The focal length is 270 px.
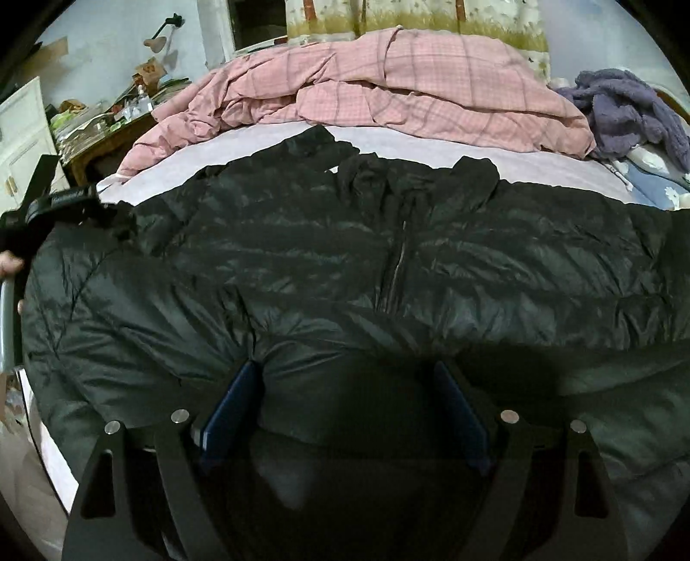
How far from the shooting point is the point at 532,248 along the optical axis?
136 millimetres

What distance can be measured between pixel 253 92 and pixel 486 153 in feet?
2.119

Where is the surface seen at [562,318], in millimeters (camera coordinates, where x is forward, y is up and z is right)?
(111, -15, 122)

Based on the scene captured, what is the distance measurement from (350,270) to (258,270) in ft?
0.184

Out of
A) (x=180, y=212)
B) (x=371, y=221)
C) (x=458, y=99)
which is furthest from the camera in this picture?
(x=458, y=99)

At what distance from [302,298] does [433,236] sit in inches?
3.85

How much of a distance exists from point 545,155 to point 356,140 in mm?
391

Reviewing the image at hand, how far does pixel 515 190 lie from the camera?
0.196 metres

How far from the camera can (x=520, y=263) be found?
0.135 meters

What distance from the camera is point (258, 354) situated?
0.121 meters

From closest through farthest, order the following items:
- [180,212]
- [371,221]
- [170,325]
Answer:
1. [170,325]
2. [371,221]
3. [180,212]

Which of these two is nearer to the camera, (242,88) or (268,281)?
(268,281)

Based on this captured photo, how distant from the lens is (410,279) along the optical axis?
146mm

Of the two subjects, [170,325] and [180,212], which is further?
[180,212]

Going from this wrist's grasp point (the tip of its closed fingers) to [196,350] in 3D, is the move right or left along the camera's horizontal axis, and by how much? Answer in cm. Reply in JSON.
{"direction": "left", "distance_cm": 7.8}

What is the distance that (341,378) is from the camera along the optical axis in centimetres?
10.8

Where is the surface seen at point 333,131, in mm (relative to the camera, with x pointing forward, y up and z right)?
(488, 336, -24)

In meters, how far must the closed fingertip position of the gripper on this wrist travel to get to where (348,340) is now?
0.015

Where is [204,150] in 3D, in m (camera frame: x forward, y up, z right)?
(0.582, 0.387, -0.385)

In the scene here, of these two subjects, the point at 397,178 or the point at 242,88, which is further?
the point at 242,88

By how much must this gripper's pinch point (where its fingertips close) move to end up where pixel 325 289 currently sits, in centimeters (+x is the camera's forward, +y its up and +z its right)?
(1.3, 3.7, -1.1)

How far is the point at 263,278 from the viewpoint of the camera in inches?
5.94

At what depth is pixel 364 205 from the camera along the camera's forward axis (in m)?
0.212

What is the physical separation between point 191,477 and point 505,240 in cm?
19.3

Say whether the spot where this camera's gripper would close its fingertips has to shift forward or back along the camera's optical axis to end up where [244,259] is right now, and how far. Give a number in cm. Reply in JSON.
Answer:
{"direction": "forward", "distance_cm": 3.3}

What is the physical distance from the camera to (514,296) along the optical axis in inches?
4.86
